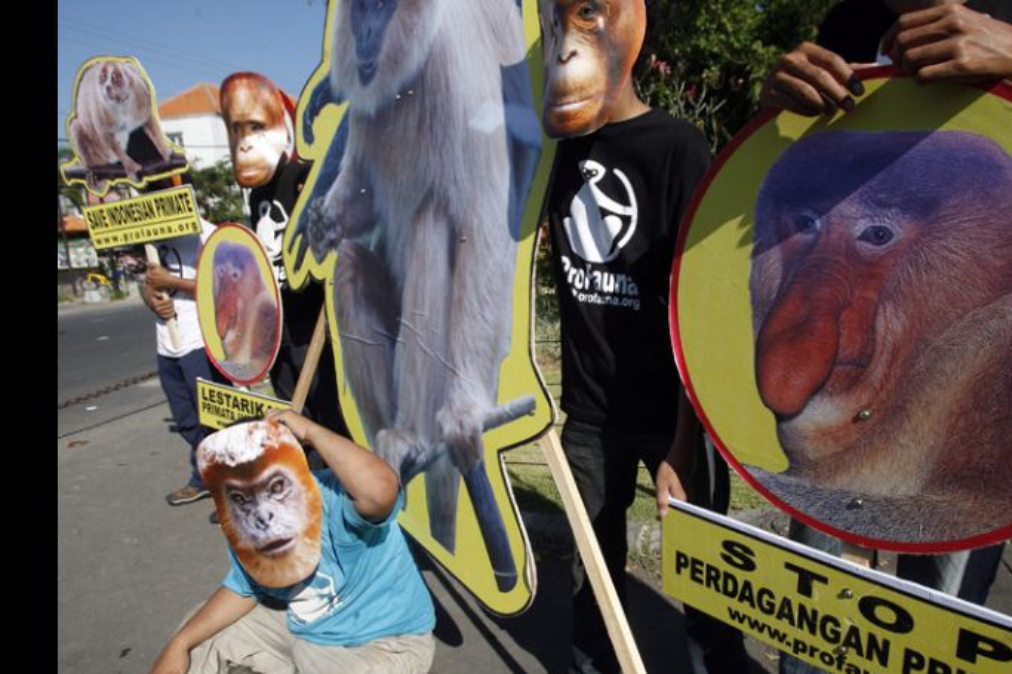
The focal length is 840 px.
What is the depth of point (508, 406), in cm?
169.3
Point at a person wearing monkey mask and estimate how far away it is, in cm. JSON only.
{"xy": [270, 221], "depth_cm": 248.3}
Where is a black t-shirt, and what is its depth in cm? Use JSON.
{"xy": [621, 265], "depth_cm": 160.4}
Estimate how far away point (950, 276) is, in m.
1.044
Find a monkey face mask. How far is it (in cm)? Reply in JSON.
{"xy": [264, 499], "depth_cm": 165.7}
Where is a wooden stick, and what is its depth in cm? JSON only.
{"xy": [310, 363], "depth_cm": 209.8}
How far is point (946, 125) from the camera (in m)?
1.018
